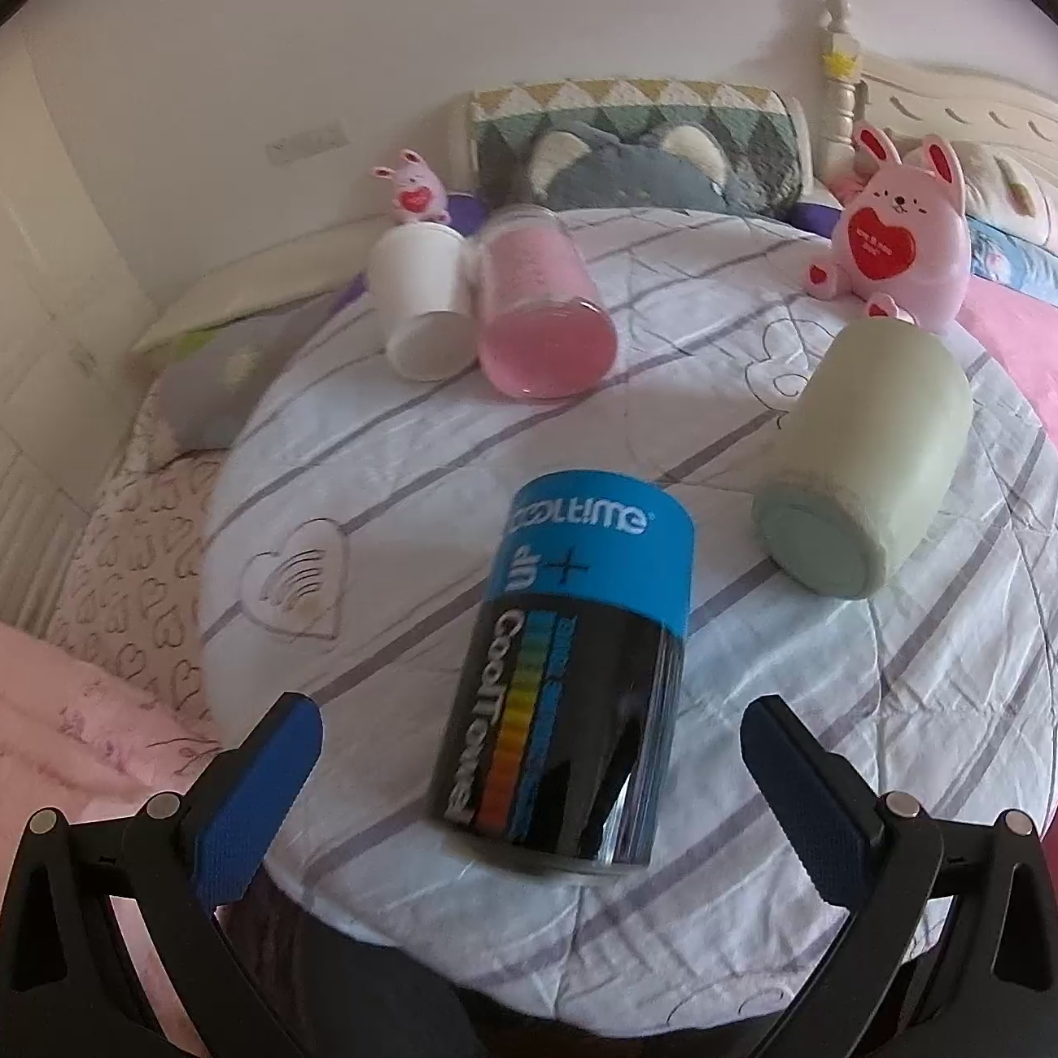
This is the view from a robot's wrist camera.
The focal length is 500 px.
<question>To centre the toppled pale green cup, which direction would be counterproductive to pan, left or right?</question>
<answer>left</answer>
<question>With only the camera's flash lighting them and equally reflective surfaces, which should I tell someone will look dimmer, the pink rabbit toy or the toppled pale green cup?</question>
<answer>the pink rabbit toy</answer>
<question>Which side of the frame, left or right, holds the toppled pale green cup?</question>
<answer>right</answer>
<question>In a y-up frame laid over the photo, is the y component of the offset vector from the pink rabbit toy toward the toppled pale green cup negative or positive?</question>
<answer>negative</answer>
<question>Would a line sliding down from the top of the photo reach the toppled pale green cup before the pink rabbit toy?</question>
<answer>no</answer>
<question>Which direction, left or right, would you tug the pink rabbit toy to get it nearer the middle of the image?</question>
<answer>left</answer>
